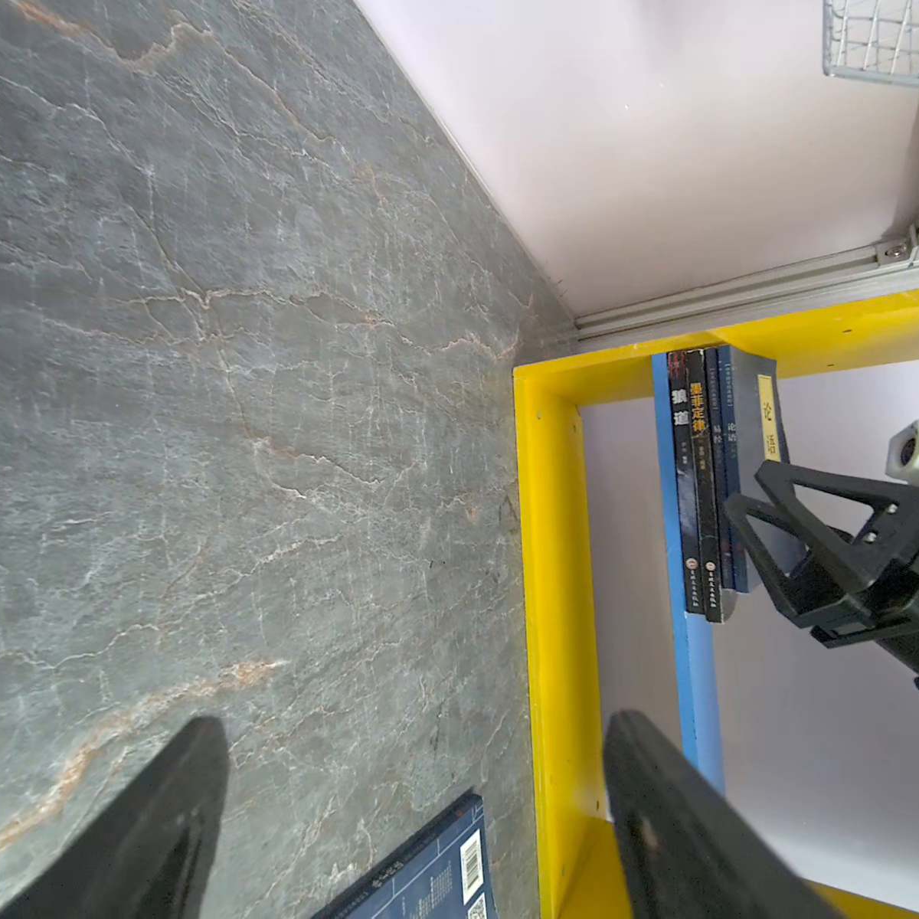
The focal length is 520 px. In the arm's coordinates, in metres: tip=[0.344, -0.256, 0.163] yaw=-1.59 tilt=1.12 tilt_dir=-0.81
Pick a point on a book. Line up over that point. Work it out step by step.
Book: pixel (701, 442)
Going straight down, the gripper lands at: (402, 751)
Offset right in the image ≈ 0.392 m
Offset up in the image ≈ 0.128 m
Image right, in the arm's axes = (cos(yaw), sin(yaw)) = (cos(-1.59), sin(-1.59)) = (-0.019, -1.000)
Image up, in the arm's axes = (-sin(yaw), cos(yaw)) = (1.000, -0.019)
Move = offset right × image right + offset up × image up = 0.392 × (-0.019, -1.000) + 0.128 × (1.000, -0.019) = (0.121, -0.394) m
Goal = tip + move = (0.344, -0.256) + (0.121, -0.394) = (0.465, -0.650) m
Length of the move = √(0.121² + (-0.394)²) = 0.412 m
Lined up before moving (within 0.02 m)? 0.412 ≥ 0.02, so no
